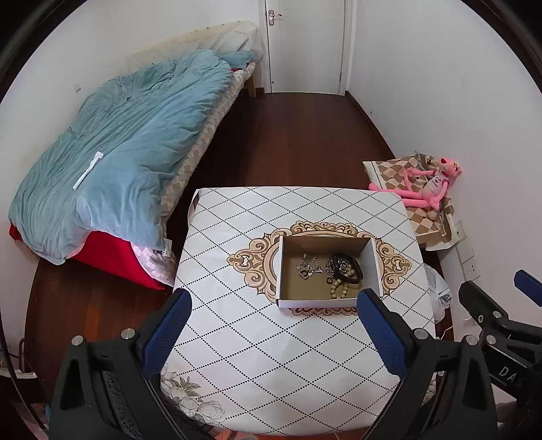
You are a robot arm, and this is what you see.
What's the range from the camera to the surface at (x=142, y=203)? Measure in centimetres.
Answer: 42.1 centimetres
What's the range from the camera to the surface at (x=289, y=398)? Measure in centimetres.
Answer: 27.5 centimetres
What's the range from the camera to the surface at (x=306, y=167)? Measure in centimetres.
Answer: 125.3 centimetres
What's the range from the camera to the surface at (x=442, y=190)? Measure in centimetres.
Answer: 63.5 centimetres
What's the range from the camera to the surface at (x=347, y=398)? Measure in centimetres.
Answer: 26.4 centimetres
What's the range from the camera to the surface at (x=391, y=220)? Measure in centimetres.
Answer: 46.9 centimetres
